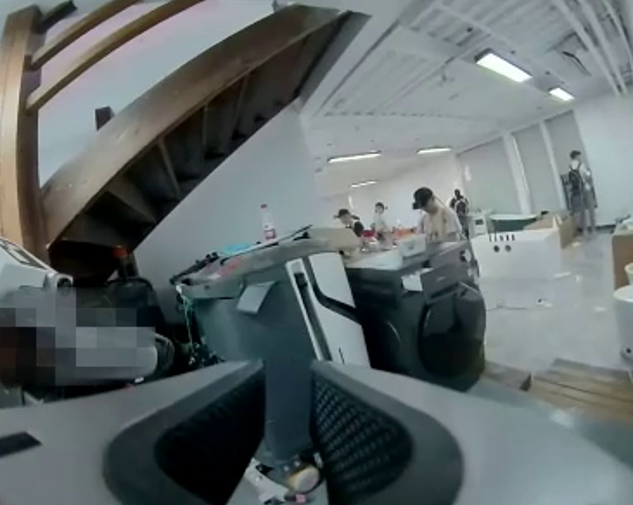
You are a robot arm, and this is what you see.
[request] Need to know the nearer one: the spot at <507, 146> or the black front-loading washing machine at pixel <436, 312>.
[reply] the black front-loading washing machine at pixel <436, 312>
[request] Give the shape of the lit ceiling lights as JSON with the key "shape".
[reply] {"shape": "rectangular"}
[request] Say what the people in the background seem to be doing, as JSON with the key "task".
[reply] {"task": "standing around and working at tables in a large room"}
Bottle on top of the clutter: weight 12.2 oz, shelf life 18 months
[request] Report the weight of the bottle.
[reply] The bottle weighs 12.2 oz.
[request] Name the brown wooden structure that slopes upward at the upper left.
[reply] It is a wooden staircase seen from the side and below.
